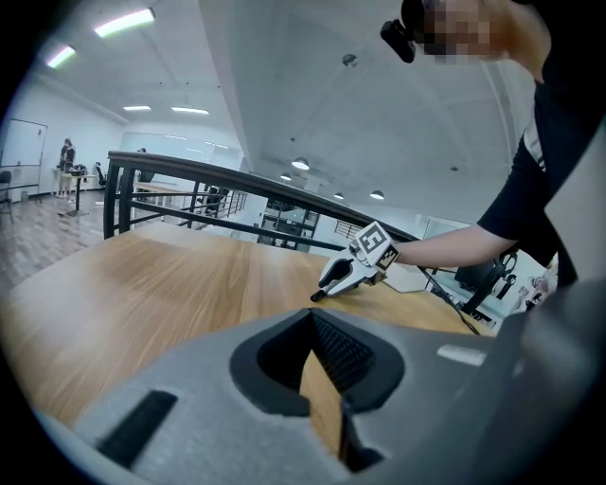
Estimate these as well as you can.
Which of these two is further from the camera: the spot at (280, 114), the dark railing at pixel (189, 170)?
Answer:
the spot at (280, 114)
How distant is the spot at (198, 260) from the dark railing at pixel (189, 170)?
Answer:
around 18.6 inches
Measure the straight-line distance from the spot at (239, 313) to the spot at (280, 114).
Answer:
around 178.4 inches
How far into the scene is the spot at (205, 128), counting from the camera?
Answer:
around 125.8 inches
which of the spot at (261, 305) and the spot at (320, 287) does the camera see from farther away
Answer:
the spot at (320, 287)
